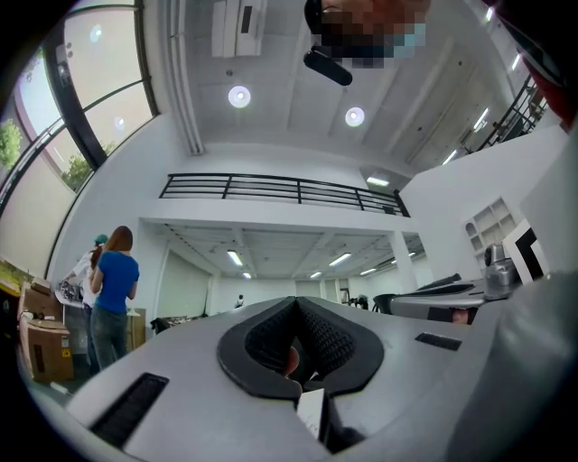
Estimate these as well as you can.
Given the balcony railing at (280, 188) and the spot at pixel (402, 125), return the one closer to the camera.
The balcony railing at (280, 188).

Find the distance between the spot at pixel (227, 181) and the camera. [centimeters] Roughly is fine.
253 centimeters.

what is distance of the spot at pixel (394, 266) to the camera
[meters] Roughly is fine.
5.48 meters.

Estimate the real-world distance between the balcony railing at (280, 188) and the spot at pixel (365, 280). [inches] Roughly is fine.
299 inches.

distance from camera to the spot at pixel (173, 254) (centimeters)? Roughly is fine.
294 centimeters.

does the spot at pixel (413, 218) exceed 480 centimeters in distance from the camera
Nope.

